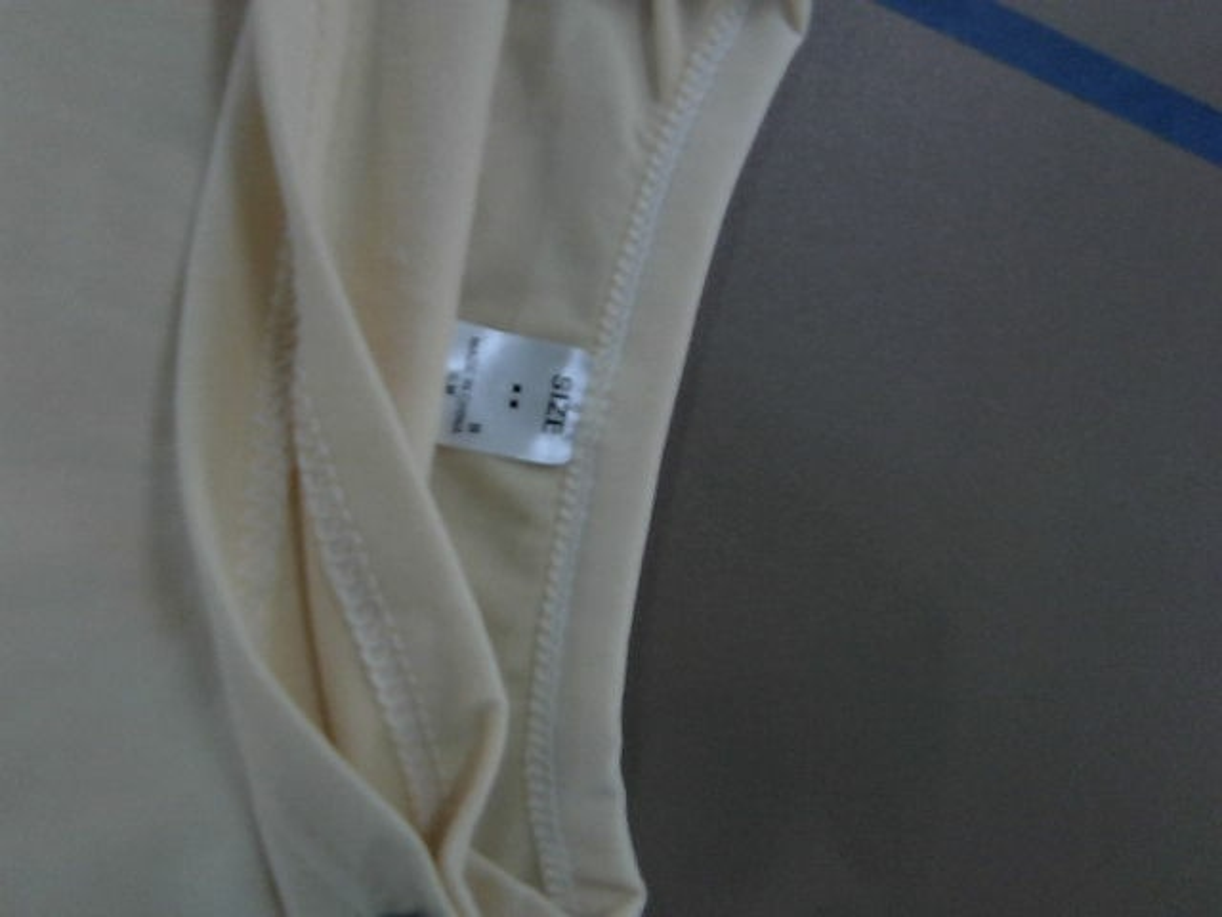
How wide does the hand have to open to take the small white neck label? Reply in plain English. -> Width-wise, the small white neck label comes in at 0.023 meters.
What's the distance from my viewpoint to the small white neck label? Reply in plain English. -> From where the picture was taken, the small white neck label is about 0.147 meters away.
